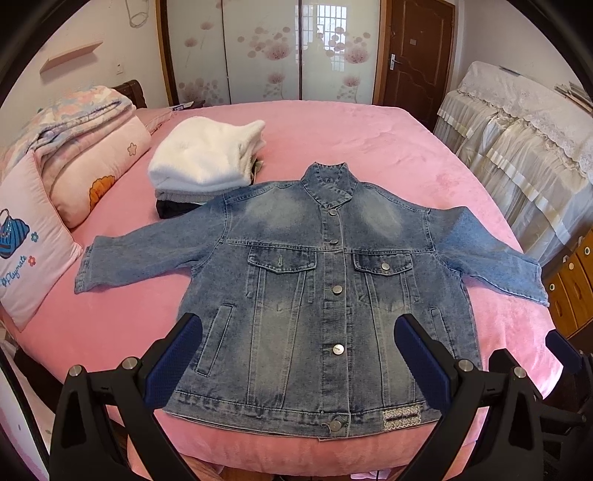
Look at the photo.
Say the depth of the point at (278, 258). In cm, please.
42.9
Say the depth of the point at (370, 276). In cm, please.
40.5
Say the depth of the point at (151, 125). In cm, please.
104.8
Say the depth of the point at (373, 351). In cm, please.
30.9
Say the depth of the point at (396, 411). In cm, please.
24.0
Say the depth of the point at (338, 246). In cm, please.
44.7
